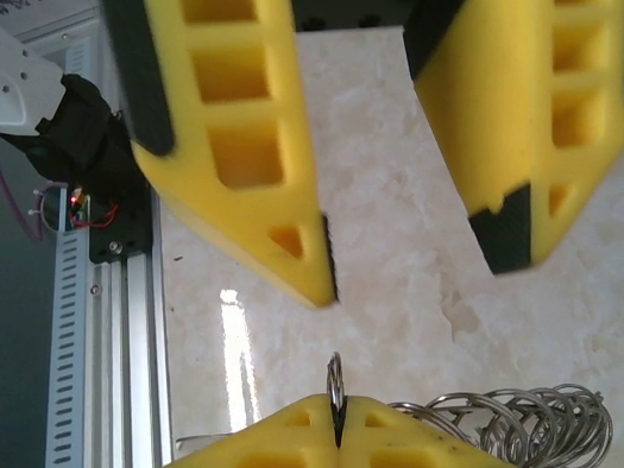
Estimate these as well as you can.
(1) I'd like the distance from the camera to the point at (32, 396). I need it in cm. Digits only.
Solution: 47.5
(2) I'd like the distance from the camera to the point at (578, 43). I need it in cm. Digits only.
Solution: 8.2
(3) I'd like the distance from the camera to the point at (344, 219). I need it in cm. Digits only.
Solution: 46.4
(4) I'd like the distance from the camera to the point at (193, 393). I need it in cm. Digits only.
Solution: 43.3
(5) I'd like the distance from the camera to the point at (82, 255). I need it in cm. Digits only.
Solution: 52.9
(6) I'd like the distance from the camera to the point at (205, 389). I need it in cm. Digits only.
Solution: 43.2
